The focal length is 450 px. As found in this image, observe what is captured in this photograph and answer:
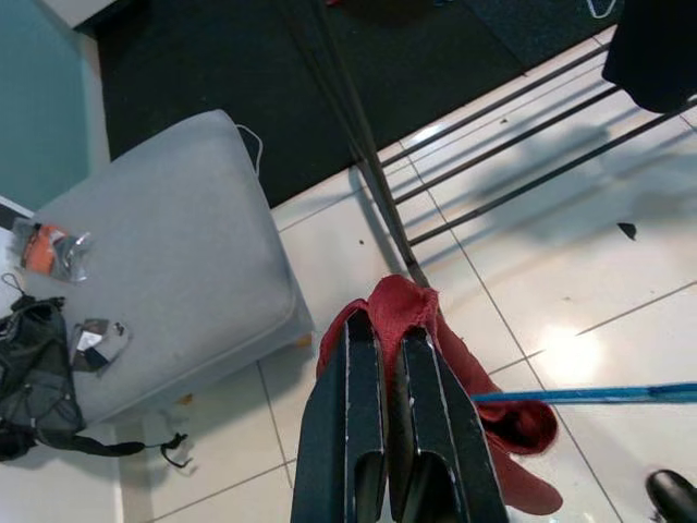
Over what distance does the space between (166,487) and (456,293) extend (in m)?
0.846

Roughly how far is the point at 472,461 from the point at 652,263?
1.088 metres

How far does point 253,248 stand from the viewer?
80.7 cm

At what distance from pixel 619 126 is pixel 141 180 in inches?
44.81

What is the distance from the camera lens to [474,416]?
0.072m

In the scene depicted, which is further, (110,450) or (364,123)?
(110,450)

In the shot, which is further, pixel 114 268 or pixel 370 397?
pixel 114 268

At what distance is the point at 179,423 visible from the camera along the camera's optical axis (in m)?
1.123

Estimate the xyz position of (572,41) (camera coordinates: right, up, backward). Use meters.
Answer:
(0.601, 0.590, -1.195)

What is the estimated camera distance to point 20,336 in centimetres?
81.6

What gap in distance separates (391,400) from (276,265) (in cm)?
73.1

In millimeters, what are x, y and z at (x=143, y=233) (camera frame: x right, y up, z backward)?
(-423, 52, -897)

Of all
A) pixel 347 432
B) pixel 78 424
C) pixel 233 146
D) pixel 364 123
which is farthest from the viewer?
pixel 233 146

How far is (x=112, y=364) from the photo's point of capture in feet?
2.607

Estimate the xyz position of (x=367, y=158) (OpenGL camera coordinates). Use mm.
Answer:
(23, 143, -630)

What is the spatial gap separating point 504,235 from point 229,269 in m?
0.653

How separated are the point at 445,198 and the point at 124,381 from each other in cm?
83.1

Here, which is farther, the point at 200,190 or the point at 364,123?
the point at 200,190

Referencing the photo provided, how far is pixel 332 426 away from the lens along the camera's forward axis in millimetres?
71

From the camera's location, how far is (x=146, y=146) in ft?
3.351

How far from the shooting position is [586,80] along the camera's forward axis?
114.5cm

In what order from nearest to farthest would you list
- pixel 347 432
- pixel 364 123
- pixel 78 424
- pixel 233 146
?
pixel 347 432 < pixel 364 123 < pixel 78 424 < pixel 233 146

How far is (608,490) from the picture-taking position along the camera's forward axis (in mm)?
813
